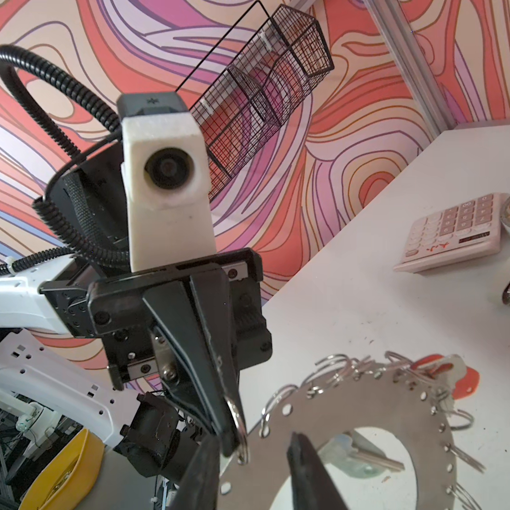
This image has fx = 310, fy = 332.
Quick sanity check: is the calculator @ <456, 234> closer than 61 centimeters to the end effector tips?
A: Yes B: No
A
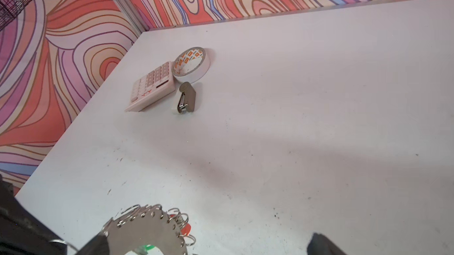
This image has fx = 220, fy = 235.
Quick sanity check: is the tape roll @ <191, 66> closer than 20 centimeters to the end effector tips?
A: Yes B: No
B
